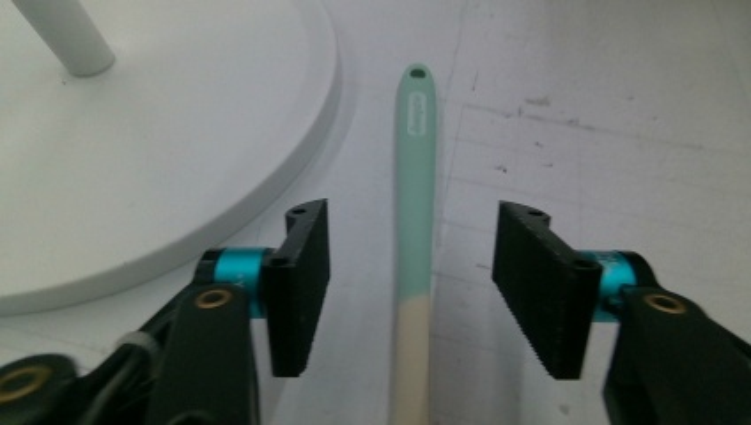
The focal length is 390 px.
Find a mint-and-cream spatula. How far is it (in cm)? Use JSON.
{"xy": [413, 220], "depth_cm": 13.1}
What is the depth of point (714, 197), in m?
0.140
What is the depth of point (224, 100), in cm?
15.0
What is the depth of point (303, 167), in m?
0.145
